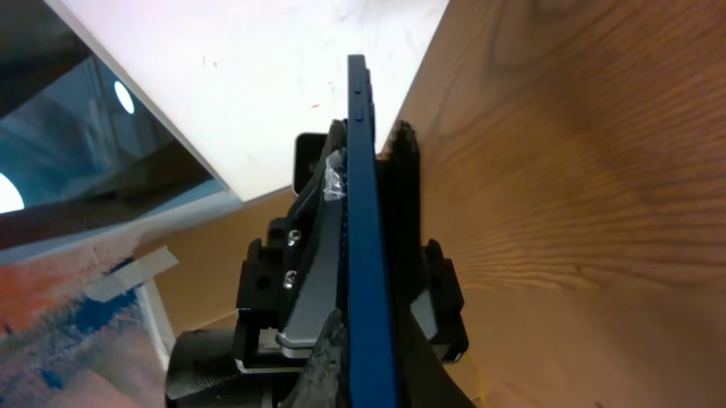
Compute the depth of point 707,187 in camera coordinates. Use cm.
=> 23.6 centimetres.
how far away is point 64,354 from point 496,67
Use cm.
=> 92.5 centimetres.
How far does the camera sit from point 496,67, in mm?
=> 386 millimetres.
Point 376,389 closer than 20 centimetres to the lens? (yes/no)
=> Yes.
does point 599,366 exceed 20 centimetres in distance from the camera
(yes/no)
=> Yes.
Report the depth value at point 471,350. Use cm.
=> 78.1 centimetres.
